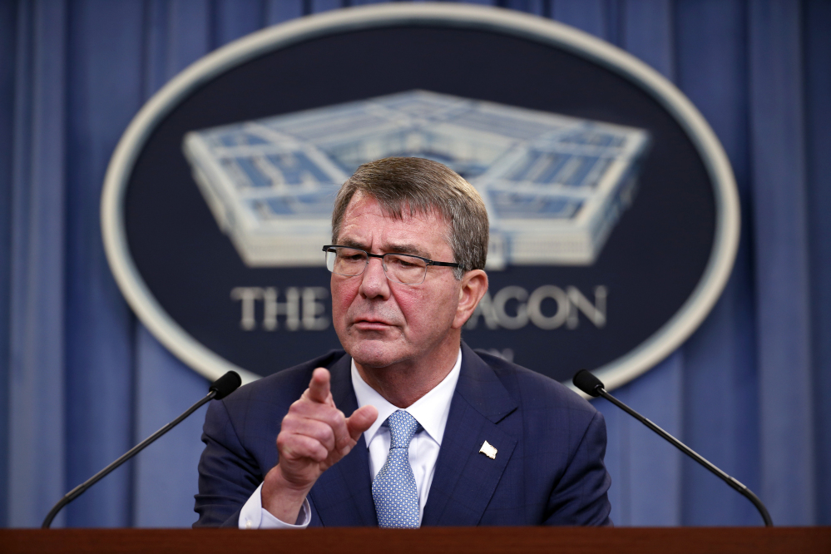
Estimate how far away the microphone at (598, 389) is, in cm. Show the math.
Edge pixels: (576, 374), (770, 516)
Physical span across the view ≈ 27.9 cm
Span in pixels = sqrt((770 - 576)^2 + (516 - 374)^2) = 240 px
Focal length ≈ 3530 px
Distance from the camera = focal length * physical span / span in pixels = 3530 * 27.9 / 240 = 410.4 cm
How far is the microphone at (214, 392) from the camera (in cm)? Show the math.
Edge pixels: (44, 518), (239, 374)
Physical span across the view ≈ 28.0 cm
Span in pixels = sqrt((239 - 44)^2 + (518 - 374)^2) = 242 px
Distance from the camera = focal length * physical span / span in pixels = 3530 * 28.0 / 242 = 408.4 cm
